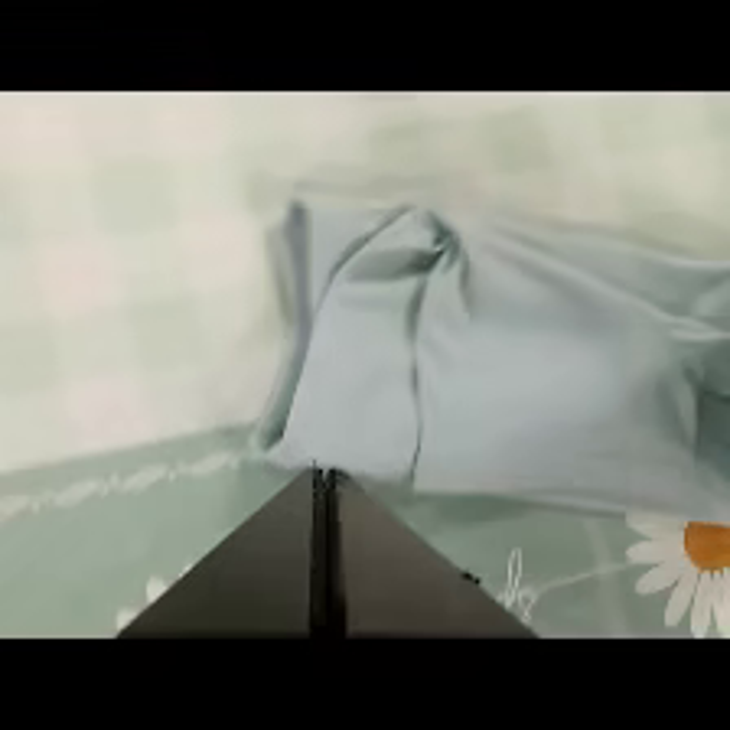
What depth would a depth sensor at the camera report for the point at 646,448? 0.49 m
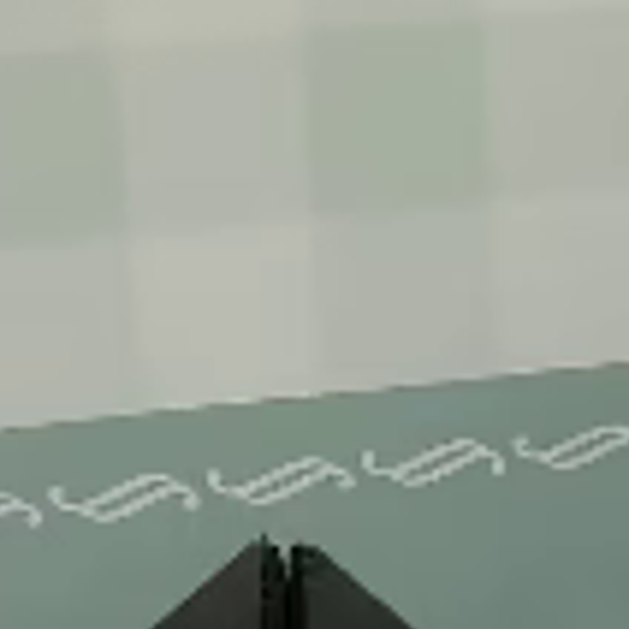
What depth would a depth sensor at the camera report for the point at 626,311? 0.33 m
